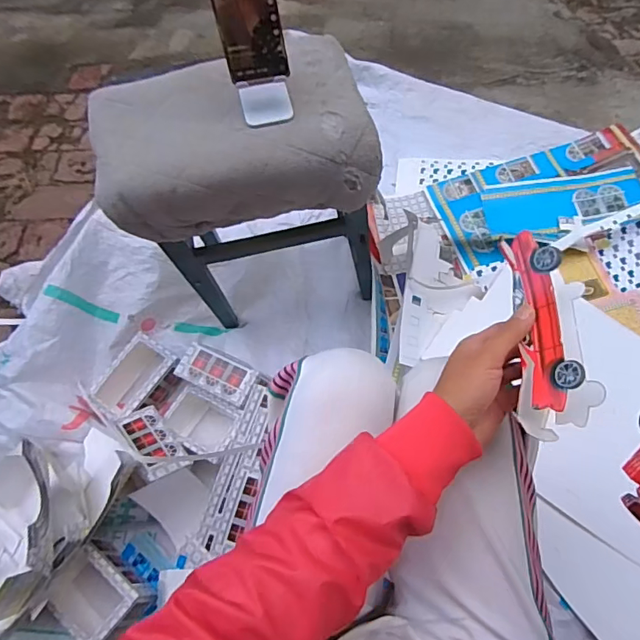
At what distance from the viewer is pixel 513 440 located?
1.410 ft

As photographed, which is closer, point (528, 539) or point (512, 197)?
point (528, 539)

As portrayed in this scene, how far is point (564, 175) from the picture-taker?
1.046 m

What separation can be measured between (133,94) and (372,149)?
1.097 feet

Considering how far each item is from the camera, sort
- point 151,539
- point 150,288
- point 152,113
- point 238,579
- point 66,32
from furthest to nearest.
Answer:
1. point 66,32
2. point 150,288
3. point 151,539
4. point 152,113
5. point 238,579

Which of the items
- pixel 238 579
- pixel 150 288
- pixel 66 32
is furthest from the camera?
pixel 66 32

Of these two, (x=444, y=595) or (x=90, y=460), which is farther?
(x=90, y=460)

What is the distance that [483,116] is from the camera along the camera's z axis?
1.180 m

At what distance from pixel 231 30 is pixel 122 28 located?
45.55 inches

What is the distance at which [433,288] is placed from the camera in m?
0.891

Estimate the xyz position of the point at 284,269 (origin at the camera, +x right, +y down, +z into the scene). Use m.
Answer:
(-0.069, -0.107, 1.083)

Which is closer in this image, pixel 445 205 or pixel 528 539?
pixel 528 539

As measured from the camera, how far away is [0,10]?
5.342ft

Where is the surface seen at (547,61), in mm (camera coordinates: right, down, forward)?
(610, -687, 1261)

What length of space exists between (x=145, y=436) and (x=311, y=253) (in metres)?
0.502

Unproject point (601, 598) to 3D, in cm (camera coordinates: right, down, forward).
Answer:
(47.7, 47.1, 74.1)

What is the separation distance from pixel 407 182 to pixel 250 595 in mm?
994

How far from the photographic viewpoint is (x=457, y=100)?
1.215 meters

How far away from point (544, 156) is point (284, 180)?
2.335 feet

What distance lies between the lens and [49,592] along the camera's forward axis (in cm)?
75.0

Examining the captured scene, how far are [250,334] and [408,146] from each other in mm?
593

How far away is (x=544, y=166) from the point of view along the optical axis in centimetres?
106.9

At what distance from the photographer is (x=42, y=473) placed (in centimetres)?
83.9
